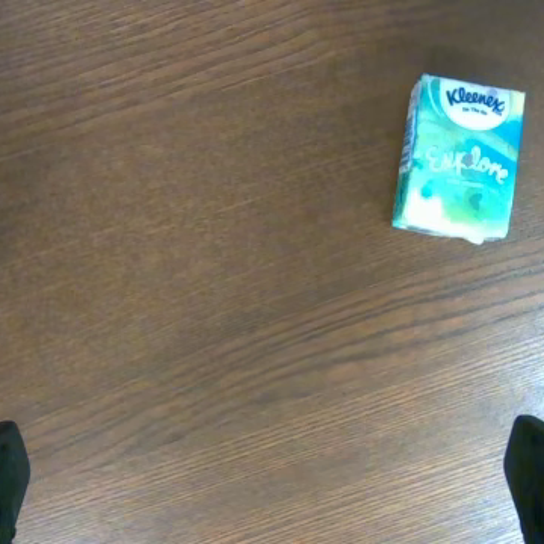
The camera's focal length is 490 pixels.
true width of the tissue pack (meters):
0.055
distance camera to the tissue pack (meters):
0.240
